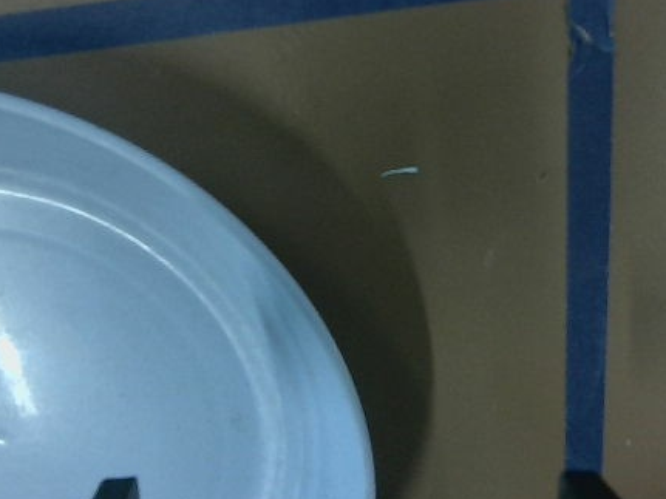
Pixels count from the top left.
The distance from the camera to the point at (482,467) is 20 centimeters.
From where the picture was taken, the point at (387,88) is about 16 centimeters away.
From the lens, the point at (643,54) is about 16 centimeters away.
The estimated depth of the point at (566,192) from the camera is 17 centimeters.
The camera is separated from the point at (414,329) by 18 centimeters.
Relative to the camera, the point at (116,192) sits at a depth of 16 centimeters.
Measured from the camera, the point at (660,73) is 16 centimeters away.
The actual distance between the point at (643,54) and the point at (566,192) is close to 3 centimeters.
